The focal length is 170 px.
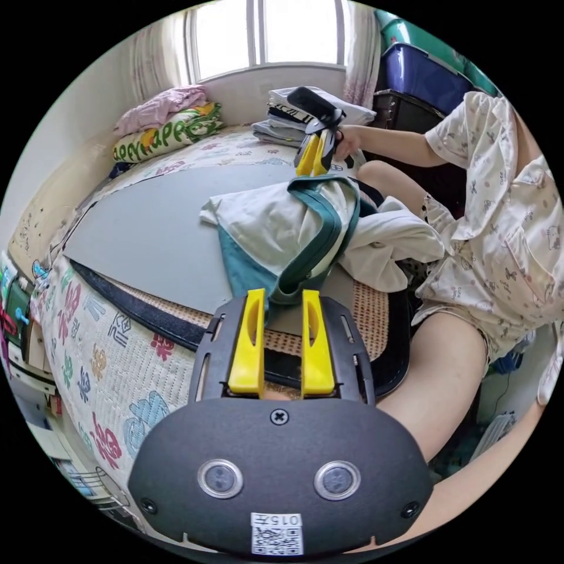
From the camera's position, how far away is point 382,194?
57.7cm

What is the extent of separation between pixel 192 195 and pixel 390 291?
28.35 inches

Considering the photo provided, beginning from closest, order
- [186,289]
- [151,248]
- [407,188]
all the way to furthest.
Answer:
1. [186,289]
2. [151,248]
3. [407,188]

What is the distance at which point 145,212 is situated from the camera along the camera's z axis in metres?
0.51

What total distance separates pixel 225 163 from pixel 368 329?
3.161 ft

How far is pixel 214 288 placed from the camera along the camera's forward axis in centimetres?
34.1

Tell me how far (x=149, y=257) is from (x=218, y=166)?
1.832 feet

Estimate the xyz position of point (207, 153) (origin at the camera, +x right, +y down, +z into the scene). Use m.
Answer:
(-0.550, -0.966, 0.866)

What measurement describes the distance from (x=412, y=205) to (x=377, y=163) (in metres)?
0.25

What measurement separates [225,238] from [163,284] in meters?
0.20

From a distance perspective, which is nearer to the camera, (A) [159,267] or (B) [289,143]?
(A) [159,267]

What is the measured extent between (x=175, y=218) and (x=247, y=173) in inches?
13.19

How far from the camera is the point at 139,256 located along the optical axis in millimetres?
397

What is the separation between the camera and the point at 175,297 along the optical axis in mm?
333

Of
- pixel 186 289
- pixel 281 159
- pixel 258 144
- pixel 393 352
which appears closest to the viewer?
pixel 393 352

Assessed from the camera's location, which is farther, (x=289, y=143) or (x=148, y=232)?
(x=289, y=143)

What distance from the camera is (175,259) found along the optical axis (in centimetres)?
38.2

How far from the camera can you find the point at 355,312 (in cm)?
31.5

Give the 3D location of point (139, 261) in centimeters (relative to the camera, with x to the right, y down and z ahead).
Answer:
(-44.8, -8.4, 38.9)

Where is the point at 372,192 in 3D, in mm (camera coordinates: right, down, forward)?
(368, -401, 565)

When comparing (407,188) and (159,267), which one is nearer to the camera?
(159,267)

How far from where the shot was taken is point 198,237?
0.41 m

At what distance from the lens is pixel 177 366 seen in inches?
10.81
